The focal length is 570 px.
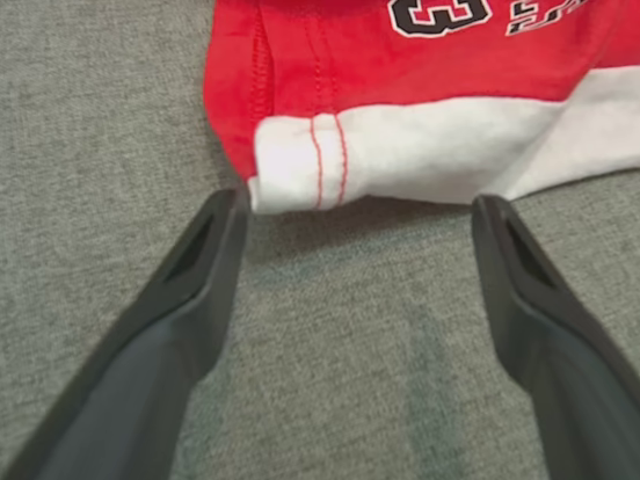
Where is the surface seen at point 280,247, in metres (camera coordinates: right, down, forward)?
(-0.009, 0.002, 0.131)

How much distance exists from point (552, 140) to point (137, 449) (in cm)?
12.6

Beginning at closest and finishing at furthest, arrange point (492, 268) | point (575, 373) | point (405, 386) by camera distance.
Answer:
point (575, 373) → point (492, 268) → point (405, 386)

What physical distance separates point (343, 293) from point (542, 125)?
0.062m

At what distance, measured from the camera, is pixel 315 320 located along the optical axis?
125mm

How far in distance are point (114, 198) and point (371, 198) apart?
6.0 cm

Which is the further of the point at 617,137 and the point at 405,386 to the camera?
the point at 617,137

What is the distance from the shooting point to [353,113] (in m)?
0.123

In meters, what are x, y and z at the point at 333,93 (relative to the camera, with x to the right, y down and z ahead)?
(0.003, -0.035, 0.134)

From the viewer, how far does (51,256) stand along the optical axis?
12.0cm

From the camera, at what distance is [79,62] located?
0.142 meters

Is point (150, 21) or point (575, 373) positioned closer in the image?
point (575, 373)

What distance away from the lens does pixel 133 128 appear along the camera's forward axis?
0.448 ft

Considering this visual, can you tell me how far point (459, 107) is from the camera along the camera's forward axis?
4.93 inches

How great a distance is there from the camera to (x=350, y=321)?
12.6cm

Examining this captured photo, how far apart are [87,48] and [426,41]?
0.292 ft

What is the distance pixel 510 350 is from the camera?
9.0 cm

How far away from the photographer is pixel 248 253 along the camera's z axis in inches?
5.07

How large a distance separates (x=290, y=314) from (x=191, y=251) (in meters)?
0.037

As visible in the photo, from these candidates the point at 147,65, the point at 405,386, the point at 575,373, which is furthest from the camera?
the point at 147,65

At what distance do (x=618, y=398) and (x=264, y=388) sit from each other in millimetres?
68

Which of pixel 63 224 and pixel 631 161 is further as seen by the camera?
pixel 631 161

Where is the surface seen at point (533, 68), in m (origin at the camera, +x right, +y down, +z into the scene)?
(0.053, -0.042, 0.136)
